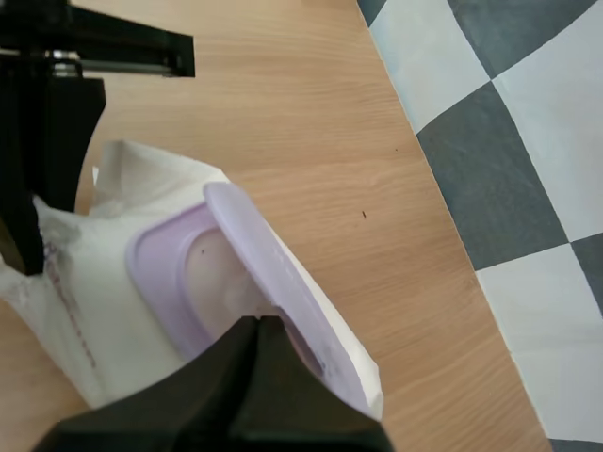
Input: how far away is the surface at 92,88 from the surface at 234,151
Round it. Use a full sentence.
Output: The segment joining the surface at 234,151 and the surface at 92,88 has a length of 15 cm.
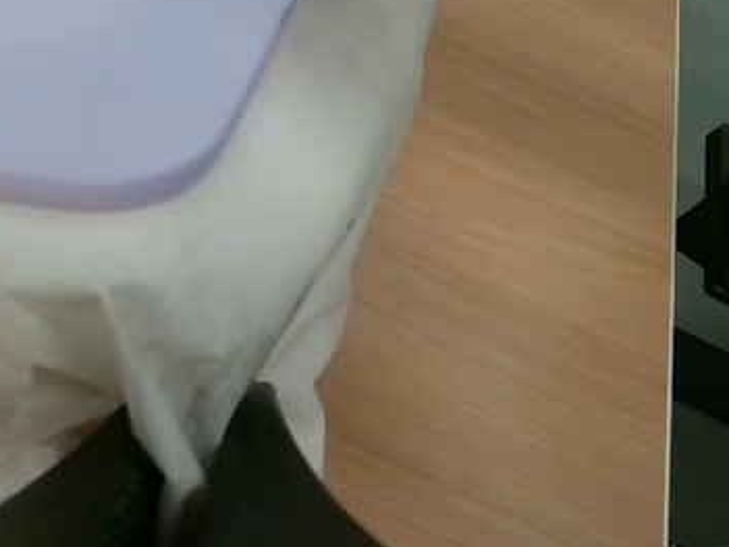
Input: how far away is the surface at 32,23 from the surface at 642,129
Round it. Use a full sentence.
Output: The segment joining the surface at 642,129 and the surface at 32,23 has a length of 24 cm.
